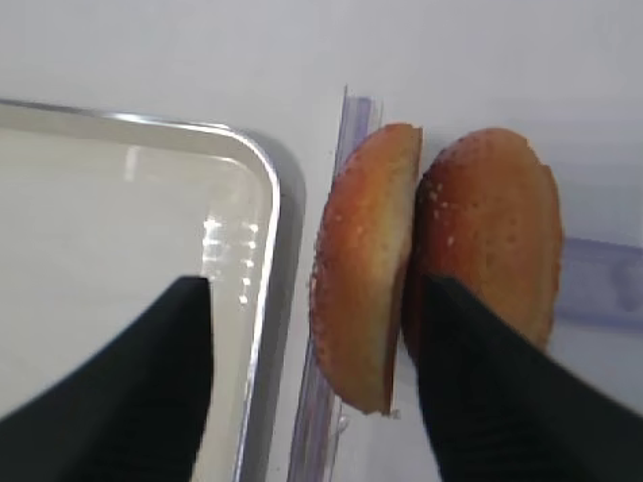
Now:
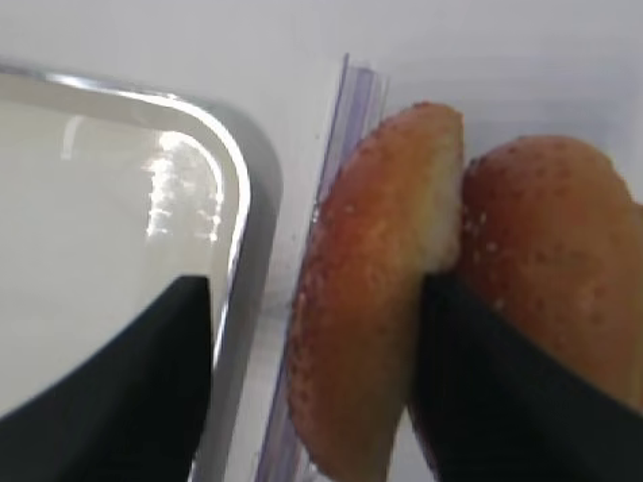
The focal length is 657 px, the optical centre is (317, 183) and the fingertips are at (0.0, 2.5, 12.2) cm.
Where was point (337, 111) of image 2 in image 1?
[341, 132]
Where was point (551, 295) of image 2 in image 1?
[480, 246]
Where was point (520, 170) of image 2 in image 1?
[463, 158]
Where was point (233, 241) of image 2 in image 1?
[268, 237]
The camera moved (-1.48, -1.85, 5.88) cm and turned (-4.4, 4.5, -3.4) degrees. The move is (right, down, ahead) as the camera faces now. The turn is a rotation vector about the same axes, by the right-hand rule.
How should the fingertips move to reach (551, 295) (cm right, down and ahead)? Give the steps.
Match in image 1: (480, 246)
Lens distortion: small
Without the rotation = (480, 246) rotated by (4.4, -4.5, 3.4) degrees = (423, 203)
Parallax in x = 423 - 551 = -128 px
Pixels from centre = 423 - 317 = 106 px
Depth = (focal length × move right - pixels from centre × move ahead) / parallax = (657 × (-1.48) - 106 × 5.88) / (-128) = (-972.36 - 623.28) / (-128) = -1595.64 / (-128) = 12.5 cm
Right of the camera = (x - centre x) × depth / focal length = (551 - 317) × 12.5 / 657 = 4.5 cm
Down from the camera = (y - centre y) × depth / focal length = (295 - 183) × 12.5 / 657 = 2.1 cm
From the fingertips = (right, down, depth) - fingertips = (4.5, 2.1, 12.5) - (0.0, 2.5, 12.2) = (4.5, -0.4, 0.3) cm
Between the fingers? maybe
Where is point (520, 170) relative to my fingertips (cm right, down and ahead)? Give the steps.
Match in image 1: (463, 158)
Lens distortion: small
Without the rotation = (463, 158) rotated by (4.4, -4.5, 3.4) degrees = (413, 115)
Parallax in x = 413 - 520 = -107 px
Pixels from centre = 413 - 317 = 96 px
Depth = (focal length × move right - pixels from centre × move ahead) / parallax = (657 × (-1.48) - 96 × 5.88) / (-107) = (-972.36 - 564.48) / (-107) = -1536.84 / (-107) = 14.4 cm
Right of the camera = (x - centre x) × depth / focal length = (520 - 317) × 14.4 / 657 = 4.4 cm
Down from the camera = (y - centre y) × depth / focal length = (170 - 183) × 14.4 / 657 = -0.3 cm
From the fingertips = (right, down, depth) - fingertips = (4.4, -0.3, 14.4) - (0.0, 2.5, 12.2) = (4.4, -2.8, 2.2) cm
Between the fingers? no
